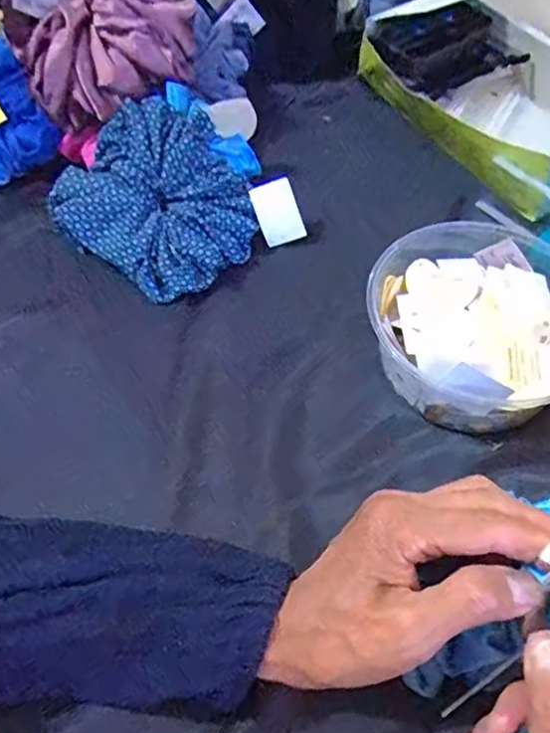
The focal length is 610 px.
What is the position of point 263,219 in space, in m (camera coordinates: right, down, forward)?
(-0.008, -0.109, 0.470)

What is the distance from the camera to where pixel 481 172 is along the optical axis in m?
0.487

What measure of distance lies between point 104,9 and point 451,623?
47.8 cm

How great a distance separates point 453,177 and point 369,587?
0.373 meters

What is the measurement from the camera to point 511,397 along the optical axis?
34.4cm

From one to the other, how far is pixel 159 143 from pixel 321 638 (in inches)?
14.02

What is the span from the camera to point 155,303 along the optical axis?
0.439 metres

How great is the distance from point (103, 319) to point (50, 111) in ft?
0.593

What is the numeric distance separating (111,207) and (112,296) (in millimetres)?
62

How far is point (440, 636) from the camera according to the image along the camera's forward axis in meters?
0.222

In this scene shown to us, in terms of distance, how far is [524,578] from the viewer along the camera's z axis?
0.766ft

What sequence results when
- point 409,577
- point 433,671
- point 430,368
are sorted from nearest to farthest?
point 409,577
point 433,671
point 430,368

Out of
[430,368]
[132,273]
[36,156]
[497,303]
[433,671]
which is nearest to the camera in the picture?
[433,671]

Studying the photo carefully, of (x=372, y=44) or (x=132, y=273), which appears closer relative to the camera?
(x=132, y=273)

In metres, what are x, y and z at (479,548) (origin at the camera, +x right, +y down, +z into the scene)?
(0.083, 0.074, 0.240)

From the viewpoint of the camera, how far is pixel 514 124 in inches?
21.26

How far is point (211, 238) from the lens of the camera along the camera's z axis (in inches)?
17.60

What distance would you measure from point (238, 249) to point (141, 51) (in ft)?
0.547

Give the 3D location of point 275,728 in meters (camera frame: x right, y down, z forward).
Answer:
(0.001, 0.168, 0.276)

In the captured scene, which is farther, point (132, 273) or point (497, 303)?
point (132, 273)

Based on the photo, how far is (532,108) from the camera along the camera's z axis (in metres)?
0.555

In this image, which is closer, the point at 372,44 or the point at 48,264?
the point at 48,264

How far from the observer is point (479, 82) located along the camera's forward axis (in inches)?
21.68
